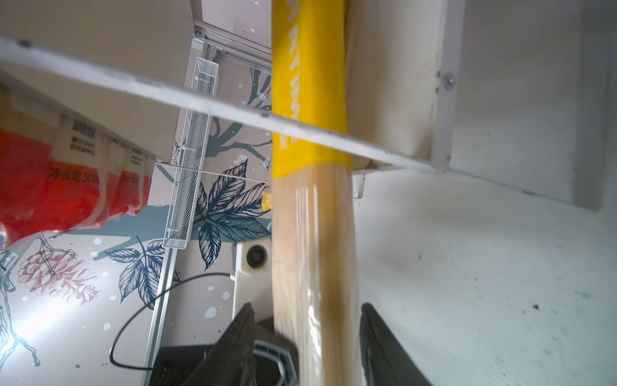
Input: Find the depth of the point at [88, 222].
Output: Roughly 15.3 cm.
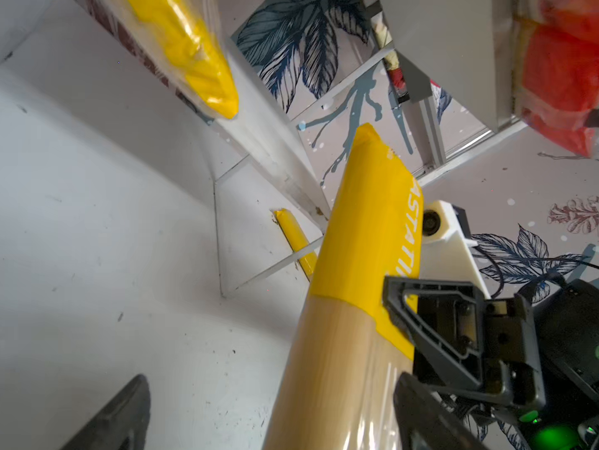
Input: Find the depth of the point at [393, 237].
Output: Roughly 20.0 cm.
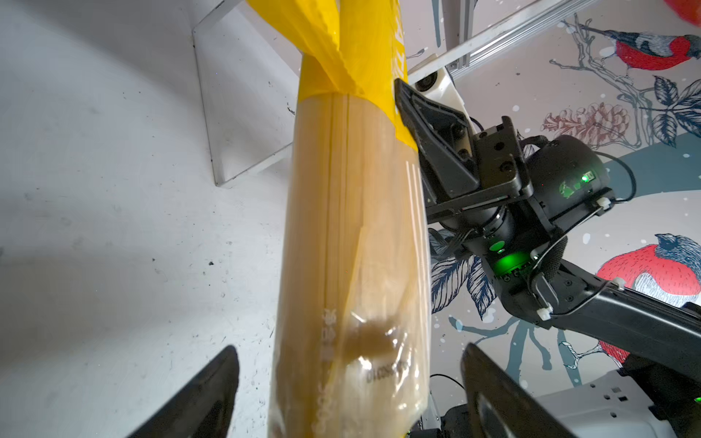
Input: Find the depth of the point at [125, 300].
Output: Roughly 15.5 cm.
